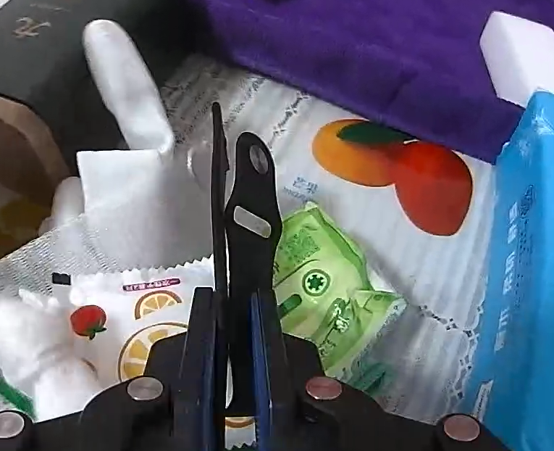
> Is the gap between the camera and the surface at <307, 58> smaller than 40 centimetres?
Yes.
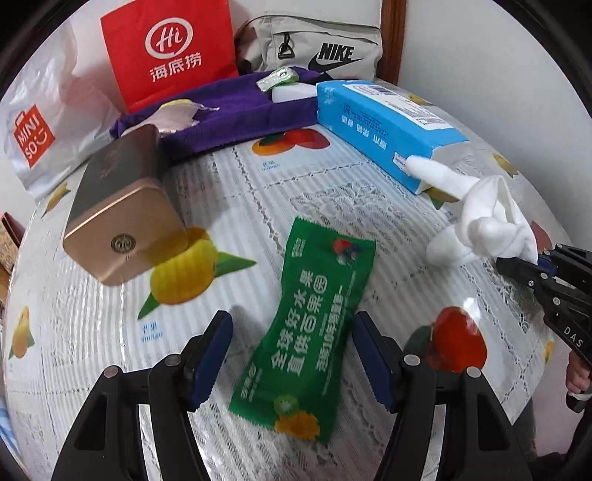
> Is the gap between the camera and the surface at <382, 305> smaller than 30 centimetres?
Yes.
